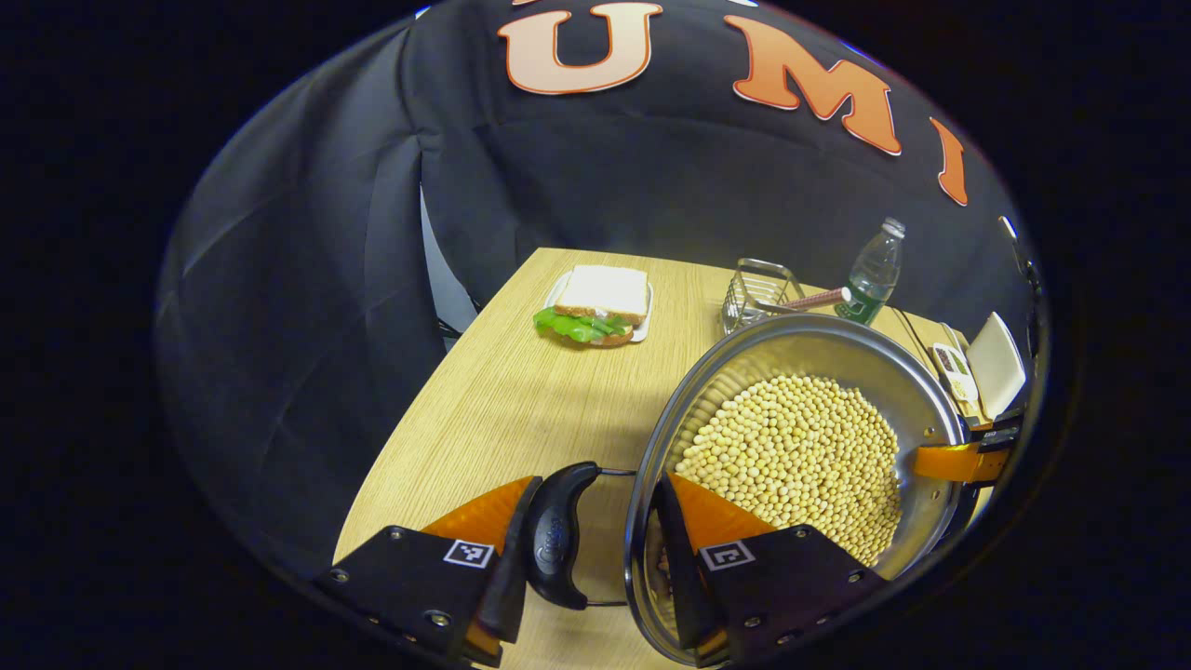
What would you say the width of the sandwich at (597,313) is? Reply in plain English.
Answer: I'd say 9.2 centimetres.
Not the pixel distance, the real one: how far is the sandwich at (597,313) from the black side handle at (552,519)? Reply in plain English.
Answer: The distance is about 22.4 centimetres.
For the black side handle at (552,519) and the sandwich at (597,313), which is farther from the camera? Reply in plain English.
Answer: The sandwich is farther.
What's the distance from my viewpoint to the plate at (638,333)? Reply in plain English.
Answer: 30.8 centimetres.
